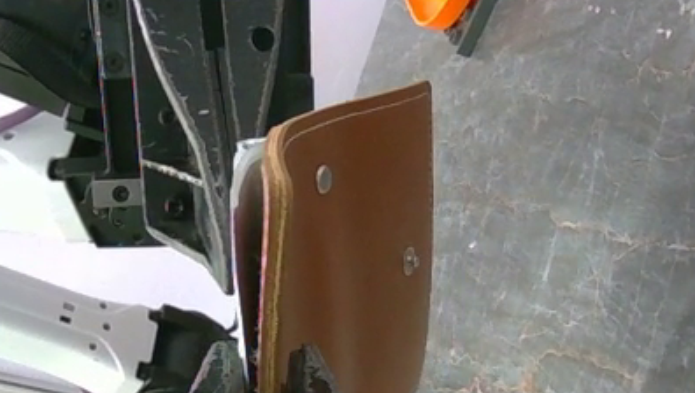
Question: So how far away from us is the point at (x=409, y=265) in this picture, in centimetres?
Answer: Roughly 17.8 centimetres.

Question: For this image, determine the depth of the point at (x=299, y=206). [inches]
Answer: 5.4 inches, roughly.

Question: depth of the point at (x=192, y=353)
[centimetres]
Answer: Somewhere near 54.9 centimetres.

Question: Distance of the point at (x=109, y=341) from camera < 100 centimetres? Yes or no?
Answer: yes

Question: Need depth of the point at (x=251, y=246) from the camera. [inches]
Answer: Depth: 5.1 inches.

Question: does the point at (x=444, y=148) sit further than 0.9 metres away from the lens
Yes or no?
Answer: no

